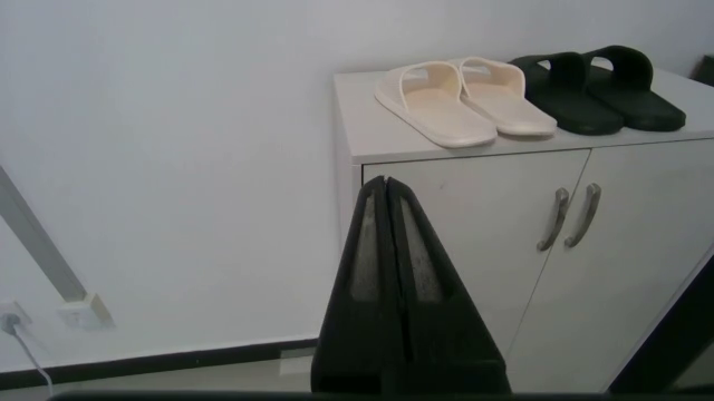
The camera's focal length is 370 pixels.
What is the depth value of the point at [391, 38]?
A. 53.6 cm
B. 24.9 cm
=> A.
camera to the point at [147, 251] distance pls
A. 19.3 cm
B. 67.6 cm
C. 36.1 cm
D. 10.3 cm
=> B.
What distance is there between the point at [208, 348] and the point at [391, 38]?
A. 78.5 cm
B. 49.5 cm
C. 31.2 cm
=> A.
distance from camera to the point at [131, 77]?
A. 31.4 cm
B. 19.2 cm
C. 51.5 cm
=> C.
